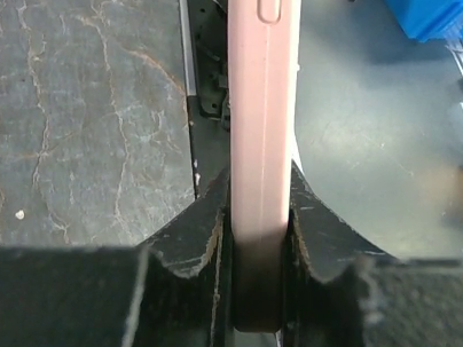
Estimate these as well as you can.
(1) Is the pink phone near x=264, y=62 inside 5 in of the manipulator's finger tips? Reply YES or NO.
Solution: YES
